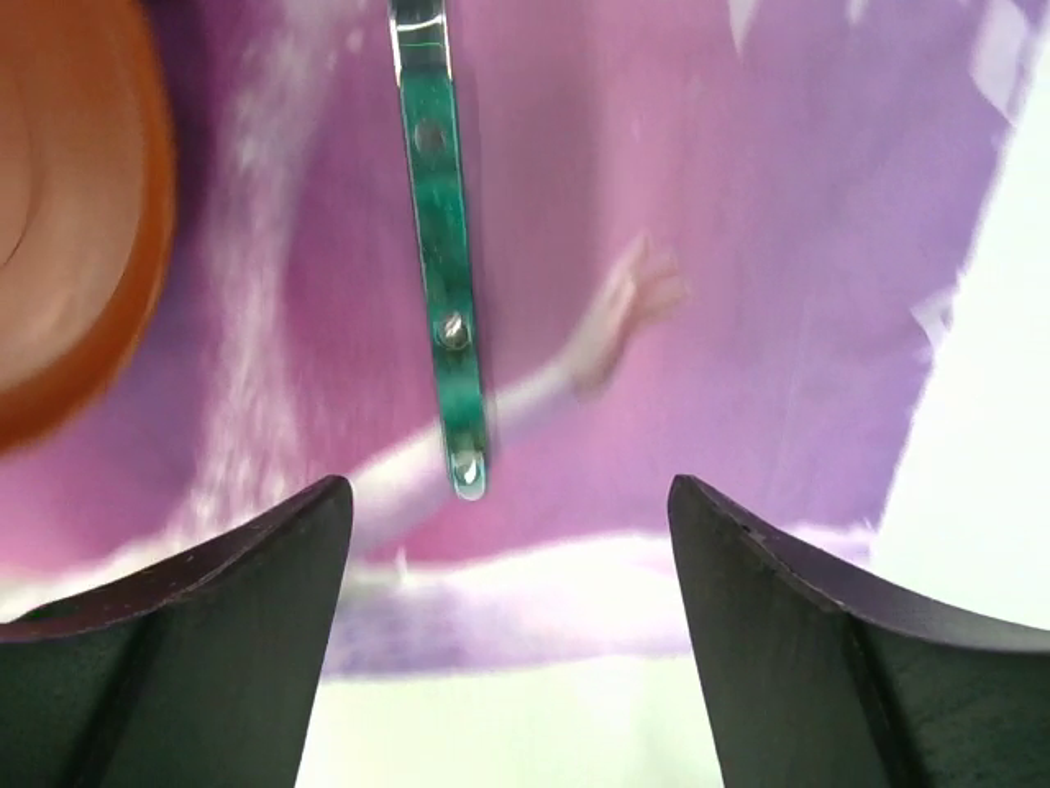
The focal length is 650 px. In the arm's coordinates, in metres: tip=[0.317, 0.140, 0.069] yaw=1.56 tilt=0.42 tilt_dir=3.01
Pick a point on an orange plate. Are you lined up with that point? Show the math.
Orange plate: at (86, 123)
Where the gripper would land: (502, 409)
Gap right in the image ~ -0.090 m
Gap up in the image ~ 0.076 m
Image right, in the arm's axes = (cos(yaw), sin(yaw)) = (cos(1.56), sin(1.56)) = (0.011, 1.000)
Image up, in the arm's axes = (-sin(yaw), cos(yaw)) = (-1.000, 0.011)
Move = gap right * image right + gap up * image up = -0.090 * (0.011, 1.000) + 0.076 * (-1.000, 0.011) = (-0.077, -0.089) m
New position = tip + move = (0.317, 0.140) + (-0.077, -0.089) = (0.240, 0.051) m
Distance to move = sqrt((-0.077)**2 + (-0.089)**2) = 0.118 m
Lined up (within 0.02 m)? 0.118 >= 0.02, so no
